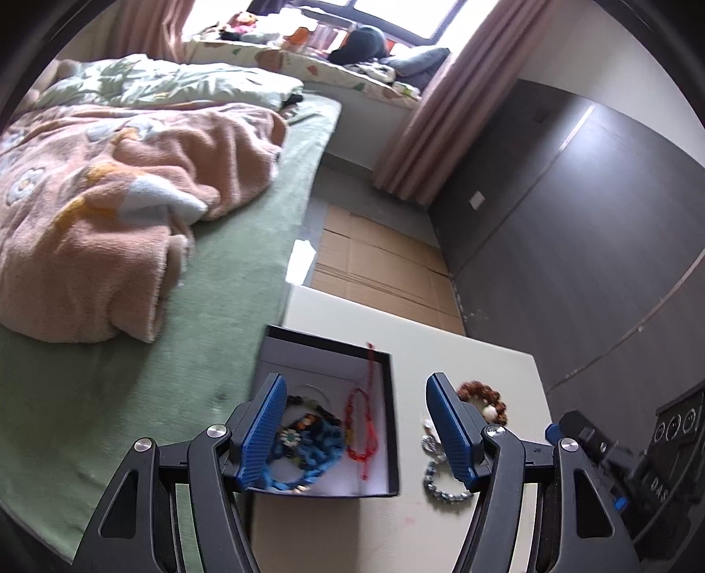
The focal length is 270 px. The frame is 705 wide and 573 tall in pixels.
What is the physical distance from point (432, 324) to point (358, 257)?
1.346 ft

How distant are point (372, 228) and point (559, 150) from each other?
38.55 inches

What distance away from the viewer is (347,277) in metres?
1.02

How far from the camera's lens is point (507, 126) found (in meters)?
1.06

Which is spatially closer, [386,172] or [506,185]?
[506,185]

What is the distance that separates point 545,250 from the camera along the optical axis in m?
0.79

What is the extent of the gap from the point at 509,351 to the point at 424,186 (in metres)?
1.43

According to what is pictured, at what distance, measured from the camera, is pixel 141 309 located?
0.538 ft

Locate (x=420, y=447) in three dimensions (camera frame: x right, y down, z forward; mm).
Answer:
(66, 141, 239)

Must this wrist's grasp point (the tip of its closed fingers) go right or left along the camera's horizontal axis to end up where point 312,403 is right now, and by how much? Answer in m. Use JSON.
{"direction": "left", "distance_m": 0.035}

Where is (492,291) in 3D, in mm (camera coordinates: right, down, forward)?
(571, -63, 1021)

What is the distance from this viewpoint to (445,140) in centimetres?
126.1

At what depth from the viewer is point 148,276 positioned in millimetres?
165

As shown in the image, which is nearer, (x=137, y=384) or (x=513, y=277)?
(x=137, y=384)

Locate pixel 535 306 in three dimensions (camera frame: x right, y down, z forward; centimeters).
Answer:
(62.9, -0.1, 79.2)

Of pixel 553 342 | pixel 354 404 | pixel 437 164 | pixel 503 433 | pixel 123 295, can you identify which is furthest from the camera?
pixel 437 164

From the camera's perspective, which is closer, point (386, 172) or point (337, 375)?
point (337, 375)

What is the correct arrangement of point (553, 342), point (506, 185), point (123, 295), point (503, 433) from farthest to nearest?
point (506, 185) → point (553, 342) → point (123, 295) → point (503, 433)

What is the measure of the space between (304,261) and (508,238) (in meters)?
0.84

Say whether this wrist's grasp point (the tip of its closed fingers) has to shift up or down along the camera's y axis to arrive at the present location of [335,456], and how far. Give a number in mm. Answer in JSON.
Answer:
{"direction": "down", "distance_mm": 79}

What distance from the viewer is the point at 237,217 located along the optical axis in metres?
0.32

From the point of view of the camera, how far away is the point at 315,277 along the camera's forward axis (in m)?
0.96

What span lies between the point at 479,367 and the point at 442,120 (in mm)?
1422

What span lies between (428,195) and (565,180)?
966 millimetres

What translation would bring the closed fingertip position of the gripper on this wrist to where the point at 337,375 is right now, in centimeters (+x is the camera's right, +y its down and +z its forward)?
(-1.6, 2.9, 11.3)

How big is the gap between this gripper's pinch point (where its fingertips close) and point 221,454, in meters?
0.08

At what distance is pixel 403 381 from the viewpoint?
28.2cm
